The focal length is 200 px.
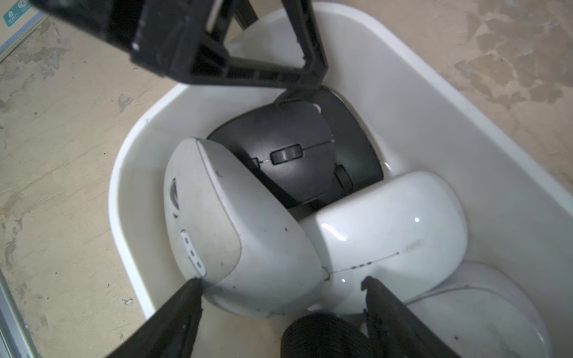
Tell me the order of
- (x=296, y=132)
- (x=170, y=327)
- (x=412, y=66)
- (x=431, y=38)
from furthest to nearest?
(x=431, y=38)
(x=296, y=132)
(x=412, y=66)
(x=170, y=327)

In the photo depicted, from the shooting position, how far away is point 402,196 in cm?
11.2

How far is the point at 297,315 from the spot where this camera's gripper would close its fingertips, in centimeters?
3.8

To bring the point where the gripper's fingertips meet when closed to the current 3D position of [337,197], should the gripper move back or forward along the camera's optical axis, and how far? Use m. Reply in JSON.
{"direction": "forward", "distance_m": 0.034}

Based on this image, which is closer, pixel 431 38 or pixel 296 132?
pixel 296 132

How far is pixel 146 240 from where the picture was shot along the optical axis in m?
0.104

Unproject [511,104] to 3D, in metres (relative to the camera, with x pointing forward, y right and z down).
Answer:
(0.149, 0.170, -0.050)

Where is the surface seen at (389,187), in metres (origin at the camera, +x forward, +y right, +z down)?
(0.116, 0.061, 0.005)

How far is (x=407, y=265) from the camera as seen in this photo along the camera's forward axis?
0.353 ft

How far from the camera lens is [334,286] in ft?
0.367

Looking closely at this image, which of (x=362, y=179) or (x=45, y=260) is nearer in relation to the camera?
(x=362, y=179)

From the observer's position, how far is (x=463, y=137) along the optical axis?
93 mm

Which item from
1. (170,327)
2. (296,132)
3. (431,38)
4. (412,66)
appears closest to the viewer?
(170,327)

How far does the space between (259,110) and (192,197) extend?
67 millimetres

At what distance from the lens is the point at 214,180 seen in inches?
3.57

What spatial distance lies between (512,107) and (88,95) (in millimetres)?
375

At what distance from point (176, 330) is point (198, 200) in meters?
0.047

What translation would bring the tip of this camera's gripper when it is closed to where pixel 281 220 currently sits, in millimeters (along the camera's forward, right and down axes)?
(0, -1, -31)

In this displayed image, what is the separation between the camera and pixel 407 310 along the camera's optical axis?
0.238 ft

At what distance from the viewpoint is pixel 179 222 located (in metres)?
0.099

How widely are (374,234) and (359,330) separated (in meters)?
0.048

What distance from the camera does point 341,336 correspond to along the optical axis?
0.104 m

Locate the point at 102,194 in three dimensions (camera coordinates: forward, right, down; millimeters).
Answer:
(183, -165, 15)

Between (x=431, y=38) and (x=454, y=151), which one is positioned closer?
(x=454, y=151)

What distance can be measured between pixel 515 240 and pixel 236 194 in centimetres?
13.7

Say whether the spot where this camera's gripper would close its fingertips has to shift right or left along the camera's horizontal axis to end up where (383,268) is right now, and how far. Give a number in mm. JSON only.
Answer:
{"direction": "right", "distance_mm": 54}

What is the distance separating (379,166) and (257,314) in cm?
10.7
